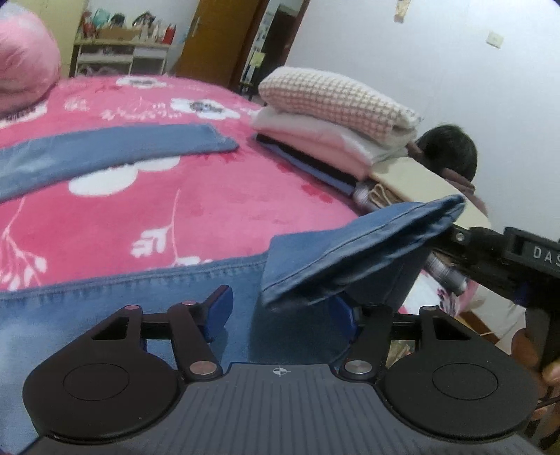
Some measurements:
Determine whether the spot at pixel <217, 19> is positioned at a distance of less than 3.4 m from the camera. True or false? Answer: true
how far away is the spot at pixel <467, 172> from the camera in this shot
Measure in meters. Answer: 0.551 m
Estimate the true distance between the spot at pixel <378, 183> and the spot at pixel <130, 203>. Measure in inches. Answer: 14.3 in
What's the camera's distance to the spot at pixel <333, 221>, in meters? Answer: 0.379 m
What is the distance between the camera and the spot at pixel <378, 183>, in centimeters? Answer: 40.5 cm
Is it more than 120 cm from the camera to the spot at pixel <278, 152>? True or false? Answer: false
